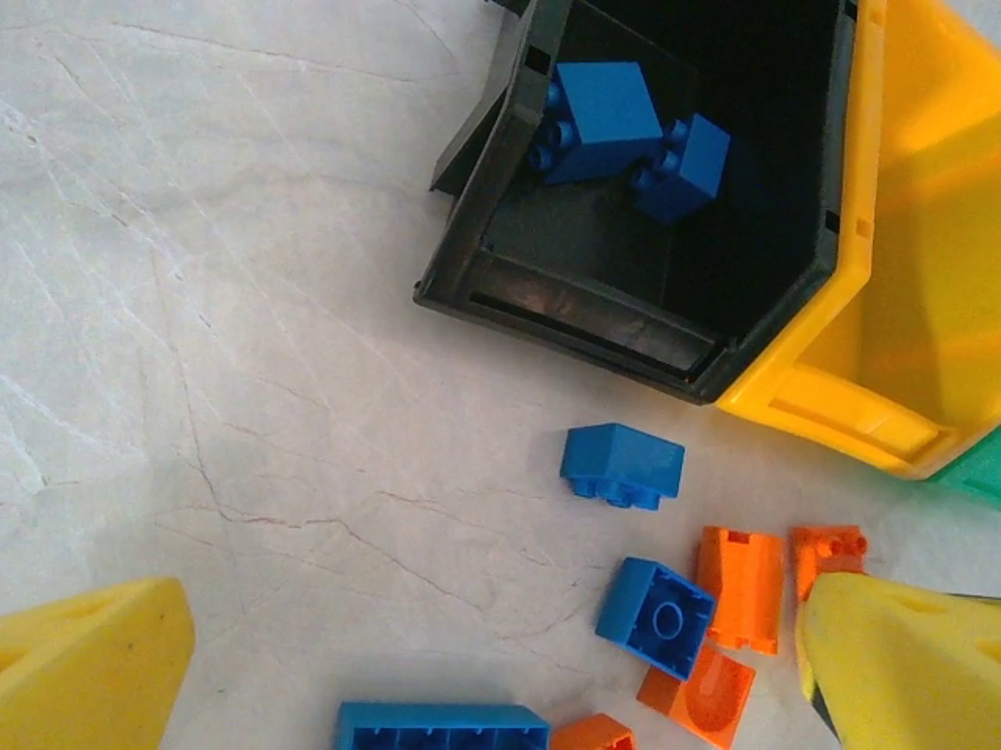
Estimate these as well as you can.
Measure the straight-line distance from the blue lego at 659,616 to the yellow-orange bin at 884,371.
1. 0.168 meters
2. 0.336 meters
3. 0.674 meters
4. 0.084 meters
1. 0.168 meters
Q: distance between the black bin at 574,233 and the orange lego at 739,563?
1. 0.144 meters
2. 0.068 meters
1. 0.144 meters
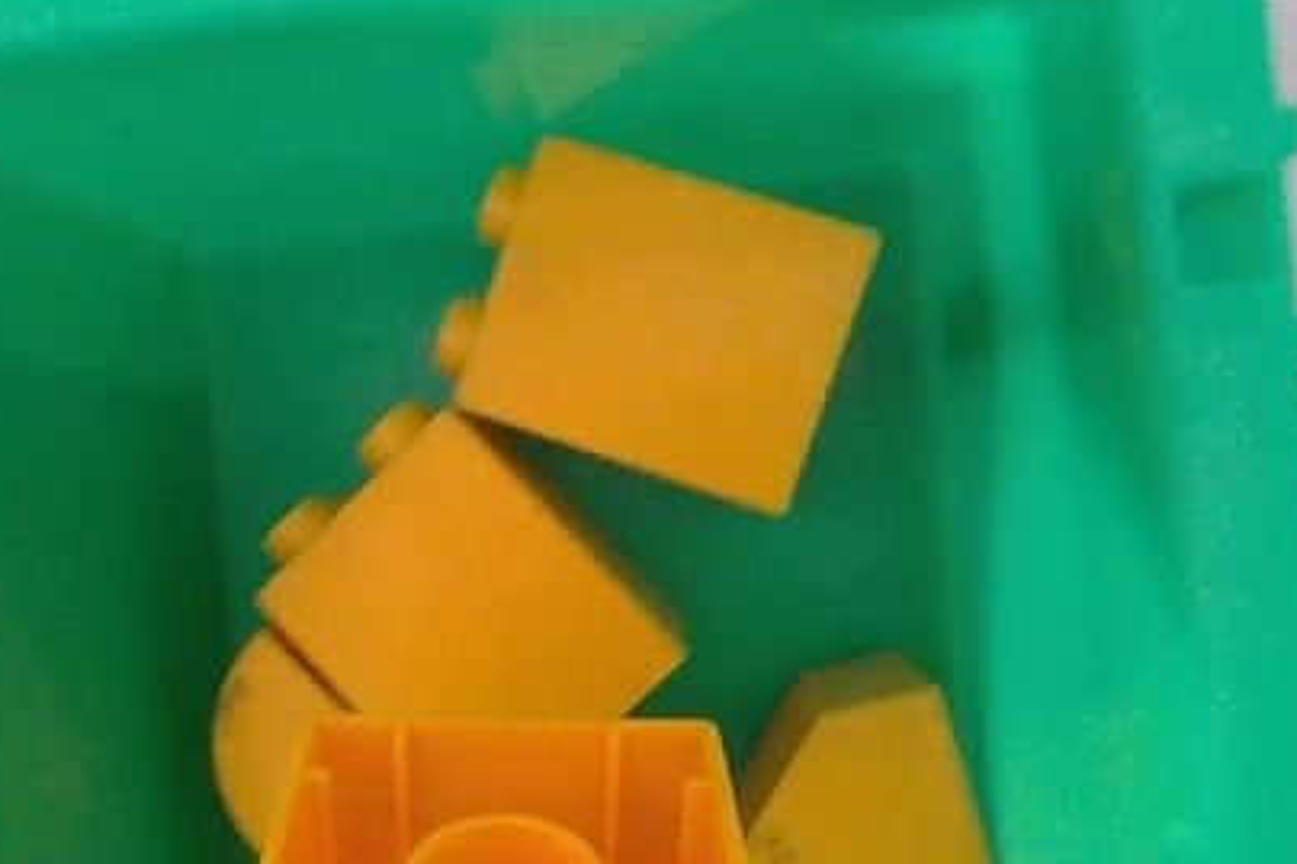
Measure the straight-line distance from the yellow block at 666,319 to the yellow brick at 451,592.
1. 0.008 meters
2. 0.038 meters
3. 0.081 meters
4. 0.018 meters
2. 0.038 meters
